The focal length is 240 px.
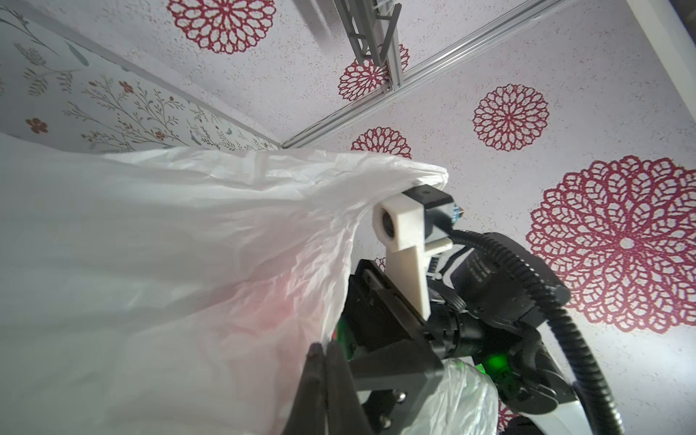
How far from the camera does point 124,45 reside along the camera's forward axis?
384 mm

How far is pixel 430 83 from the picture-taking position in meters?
0.738

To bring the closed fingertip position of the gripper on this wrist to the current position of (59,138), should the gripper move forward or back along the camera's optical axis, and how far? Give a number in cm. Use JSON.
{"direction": "forward", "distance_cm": 16.9}

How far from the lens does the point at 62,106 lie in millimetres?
276

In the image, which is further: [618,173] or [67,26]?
[618,173]

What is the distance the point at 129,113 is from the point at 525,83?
890 millimetres

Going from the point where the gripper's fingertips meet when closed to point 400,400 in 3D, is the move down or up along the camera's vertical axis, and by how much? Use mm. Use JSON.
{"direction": "down", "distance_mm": 43}

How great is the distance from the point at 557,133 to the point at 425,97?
35.0 centimetres

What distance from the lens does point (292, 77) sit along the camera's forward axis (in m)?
0.583

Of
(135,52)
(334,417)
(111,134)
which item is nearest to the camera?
(334,417)

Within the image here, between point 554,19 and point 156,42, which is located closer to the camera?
point 156,42

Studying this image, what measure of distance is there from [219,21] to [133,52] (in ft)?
0.482

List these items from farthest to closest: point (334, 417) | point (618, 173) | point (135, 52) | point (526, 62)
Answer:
point (526, 62) → point (618, 173) → point (135, 52) → point (334, 417)

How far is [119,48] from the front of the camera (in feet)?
1.254

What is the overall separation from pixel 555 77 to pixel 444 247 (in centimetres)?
78.1

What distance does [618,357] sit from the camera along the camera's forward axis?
0.589 m

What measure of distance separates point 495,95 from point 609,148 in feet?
0.947

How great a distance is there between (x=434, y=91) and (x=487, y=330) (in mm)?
713

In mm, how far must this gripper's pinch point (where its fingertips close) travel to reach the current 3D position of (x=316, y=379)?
22

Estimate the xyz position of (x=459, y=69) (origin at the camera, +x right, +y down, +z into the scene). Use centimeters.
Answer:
(37.5, -40.1, 70.9)

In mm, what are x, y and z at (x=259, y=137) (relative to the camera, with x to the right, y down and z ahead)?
(-199, -201, 668)

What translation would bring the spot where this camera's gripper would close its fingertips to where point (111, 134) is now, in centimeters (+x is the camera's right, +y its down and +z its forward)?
(-28.5, -15.0, 21.8)

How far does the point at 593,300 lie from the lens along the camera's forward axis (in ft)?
1.982

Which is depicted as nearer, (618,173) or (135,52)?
(135,52)

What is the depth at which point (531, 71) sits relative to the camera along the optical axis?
64.9 cm

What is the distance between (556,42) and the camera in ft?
2.061

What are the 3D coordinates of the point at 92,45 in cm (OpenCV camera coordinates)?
(-34.1, -22.9, 34.5)
